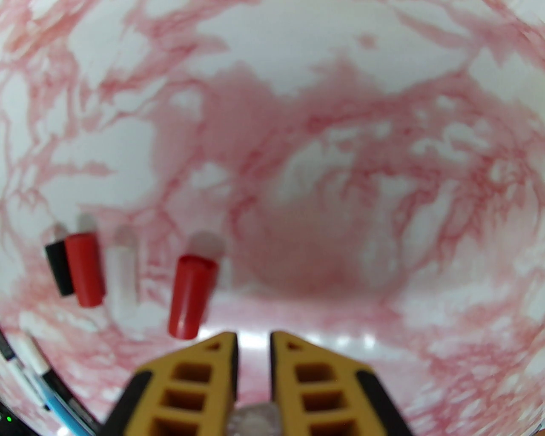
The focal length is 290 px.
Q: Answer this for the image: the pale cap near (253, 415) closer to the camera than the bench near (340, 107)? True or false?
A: True
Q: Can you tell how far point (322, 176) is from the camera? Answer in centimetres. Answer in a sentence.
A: Point (322, 176) appears at a camera distance of 11.3 centimetres.
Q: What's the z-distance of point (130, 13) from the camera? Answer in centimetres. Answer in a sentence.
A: Point (130, 13) sits 11.8 centimetres from the camera.
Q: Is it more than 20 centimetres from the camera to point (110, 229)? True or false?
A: False
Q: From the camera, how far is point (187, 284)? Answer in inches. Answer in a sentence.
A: From the viewpoint of this photo, point (187, 284) is 4.3 inches away.
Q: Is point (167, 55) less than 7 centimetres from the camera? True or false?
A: False
